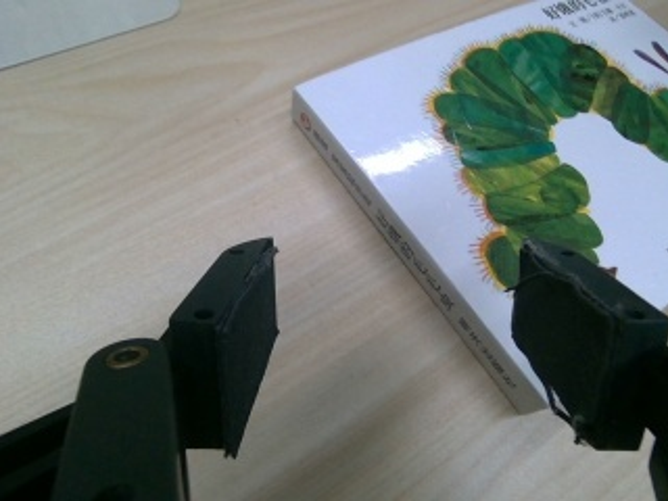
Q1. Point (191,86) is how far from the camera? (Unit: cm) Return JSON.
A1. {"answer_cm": 17.5}

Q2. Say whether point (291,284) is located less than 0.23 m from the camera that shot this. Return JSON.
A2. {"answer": true}

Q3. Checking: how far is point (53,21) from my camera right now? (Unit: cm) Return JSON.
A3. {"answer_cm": 18.3}

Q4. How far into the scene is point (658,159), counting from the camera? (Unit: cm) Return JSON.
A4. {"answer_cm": 16.0}

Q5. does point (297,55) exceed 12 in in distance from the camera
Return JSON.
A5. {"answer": false}

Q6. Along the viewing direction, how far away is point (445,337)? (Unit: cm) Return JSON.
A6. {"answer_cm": 13.8}

